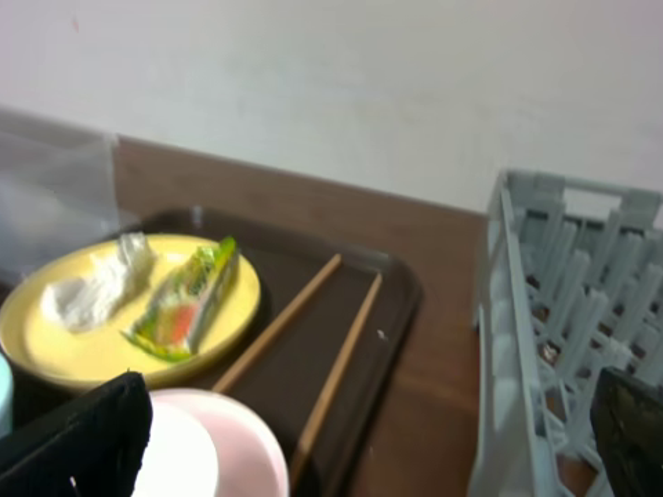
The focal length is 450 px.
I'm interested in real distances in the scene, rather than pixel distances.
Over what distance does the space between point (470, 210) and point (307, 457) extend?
0.42m

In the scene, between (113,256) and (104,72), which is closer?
(113,256)

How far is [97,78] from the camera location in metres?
0.73

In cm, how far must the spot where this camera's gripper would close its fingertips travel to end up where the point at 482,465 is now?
18.2

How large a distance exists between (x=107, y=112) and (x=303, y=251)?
493mm

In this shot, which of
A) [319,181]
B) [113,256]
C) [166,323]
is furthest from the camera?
[319,181]

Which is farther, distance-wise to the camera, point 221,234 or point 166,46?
point 166,46

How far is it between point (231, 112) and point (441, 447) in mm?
547

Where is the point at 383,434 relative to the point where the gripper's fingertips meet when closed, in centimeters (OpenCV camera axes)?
(2.7, 8.5, 19.3)

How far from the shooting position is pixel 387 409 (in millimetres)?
305

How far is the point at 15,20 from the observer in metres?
0.74

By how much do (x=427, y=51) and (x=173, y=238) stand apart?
358 mm

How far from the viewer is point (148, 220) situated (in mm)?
493

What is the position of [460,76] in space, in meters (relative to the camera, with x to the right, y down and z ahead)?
(0.154, -0.205, 0.523)

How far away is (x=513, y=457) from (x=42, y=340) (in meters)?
0.32

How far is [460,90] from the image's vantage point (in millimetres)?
530

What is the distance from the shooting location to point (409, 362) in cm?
34.5

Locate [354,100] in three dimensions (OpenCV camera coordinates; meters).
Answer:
(0.031, -0.194, 0.585)

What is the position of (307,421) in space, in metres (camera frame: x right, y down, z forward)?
(-0.015, 0.111, 0.290)

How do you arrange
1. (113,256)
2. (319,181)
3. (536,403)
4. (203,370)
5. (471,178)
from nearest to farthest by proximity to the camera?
(536,403) → (203,370) → (113,256) → (471,178) → (319,181)

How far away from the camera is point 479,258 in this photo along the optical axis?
45.2cm

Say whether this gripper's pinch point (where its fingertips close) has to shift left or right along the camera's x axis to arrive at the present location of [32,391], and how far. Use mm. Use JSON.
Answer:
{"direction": "left", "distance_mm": 199}

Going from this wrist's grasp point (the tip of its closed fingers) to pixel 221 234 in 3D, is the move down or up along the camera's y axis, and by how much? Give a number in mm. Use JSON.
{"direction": "up", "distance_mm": 50}

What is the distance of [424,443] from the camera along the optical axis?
0.28 metres

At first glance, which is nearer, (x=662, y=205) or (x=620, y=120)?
(x=662, y=205)

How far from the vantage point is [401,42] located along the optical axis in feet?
1.74

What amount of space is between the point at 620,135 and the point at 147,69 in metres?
0.65
